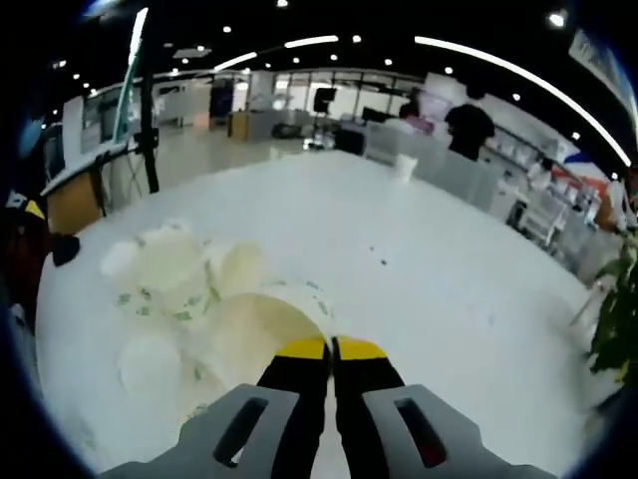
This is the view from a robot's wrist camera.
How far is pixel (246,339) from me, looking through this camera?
Approximately 11.8 cm.
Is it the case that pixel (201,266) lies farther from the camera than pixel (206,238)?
No.
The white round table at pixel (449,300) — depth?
Approximately 27.9 cm.
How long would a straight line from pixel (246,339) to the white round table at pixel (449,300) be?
Approximately 29.2 cm.
